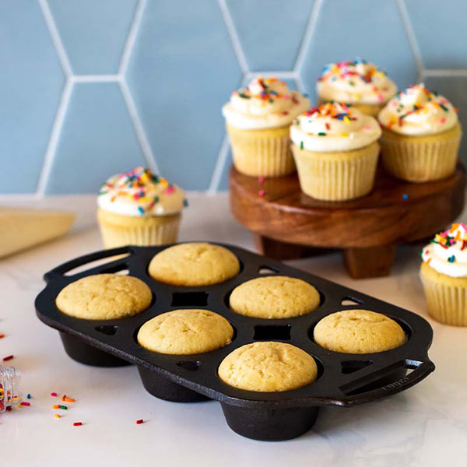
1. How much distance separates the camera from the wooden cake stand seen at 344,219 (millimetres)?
1066mm.
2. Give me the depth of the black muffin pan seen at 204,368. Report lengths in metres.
0.900m.
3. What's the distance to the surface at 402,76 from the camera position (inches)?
47.8in.
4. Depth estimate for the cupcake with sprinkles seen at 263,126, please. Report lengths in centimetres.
111.4cm.
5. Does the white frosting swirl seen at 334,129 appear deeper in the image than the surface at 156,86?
No.
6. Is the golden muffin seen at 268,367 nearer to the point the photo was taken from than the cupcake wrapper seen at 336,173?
Yes.
